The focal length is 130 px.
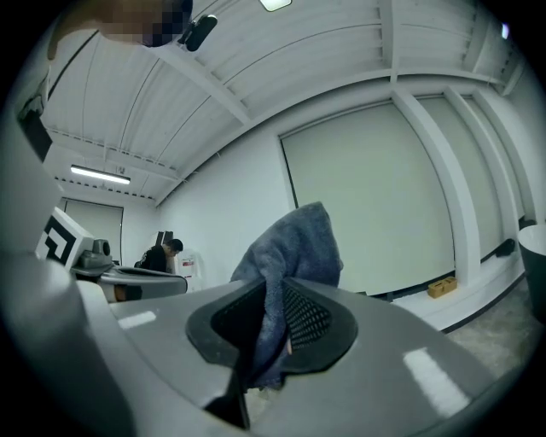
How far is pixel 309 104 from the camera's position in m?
1.190

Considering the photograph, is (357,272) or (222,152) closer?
(357,272)

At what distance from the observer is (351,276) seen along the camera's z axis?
3.355ft

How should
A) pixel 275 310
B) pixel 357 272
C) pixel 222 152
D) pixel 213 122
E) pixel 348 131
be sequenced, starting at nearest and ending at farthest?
pixel 275 310
pixel 357 272
pixel 348 131
pixel 213 122
pixel 222 152

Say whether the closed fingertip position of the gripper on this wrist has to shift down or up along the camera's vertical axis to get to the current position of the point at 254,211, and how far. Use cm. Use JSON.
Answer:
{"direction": "up", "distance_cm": 10.0}

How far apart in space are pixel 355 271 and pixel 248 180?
4.781 ft

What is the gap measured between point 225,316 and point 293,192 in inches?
53.83

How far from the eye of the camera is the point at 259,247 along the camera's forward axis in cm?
11.3

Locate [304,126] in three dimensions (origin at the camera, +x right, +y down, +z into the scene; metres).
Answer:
(0.314, -1.074, 1.353)

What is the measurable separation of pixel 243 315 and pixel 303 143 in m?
1.610

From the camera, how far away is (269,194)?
1.293 metres

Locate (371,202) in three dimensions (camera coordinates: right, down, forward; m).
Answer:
(0.850, -0.118, 1.015)

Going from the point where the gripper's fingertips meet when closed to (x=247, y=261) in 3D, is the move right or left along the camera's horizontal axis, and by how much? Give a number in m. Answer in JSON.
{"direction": "left", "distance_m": 0.022}

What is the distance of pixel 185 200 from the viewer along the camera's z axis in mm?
2097

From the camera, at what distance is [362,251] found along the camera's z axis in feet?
3.320

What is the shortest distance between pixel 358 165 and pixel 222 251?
71.24 inches

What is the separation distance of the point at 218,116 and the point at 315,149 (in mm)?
1264

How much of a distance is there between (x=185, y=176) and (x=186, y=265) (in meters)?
1.592

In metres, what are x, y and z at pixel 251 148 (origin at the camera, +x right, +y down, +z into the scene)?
(-0.337, -0.837, 1.484)

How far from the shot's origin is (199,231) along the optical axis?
1776 mm

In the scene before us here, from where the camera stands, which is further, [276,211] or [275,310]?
[276,211]

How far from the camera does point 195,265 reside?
5.395 feet

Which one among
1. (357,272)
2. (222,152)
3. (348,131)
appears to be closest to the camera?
(357,272)

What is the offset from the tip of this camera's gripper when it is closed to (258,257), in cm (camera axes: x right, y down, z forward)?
(-1.1, -1.6, 0.3)

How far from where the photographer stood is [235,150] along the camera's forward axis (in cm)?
160.9

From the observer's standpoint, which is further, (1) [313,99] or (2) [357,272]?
(1) [313,99]

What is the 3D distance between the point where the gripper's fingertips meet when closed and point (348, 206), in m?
1.215
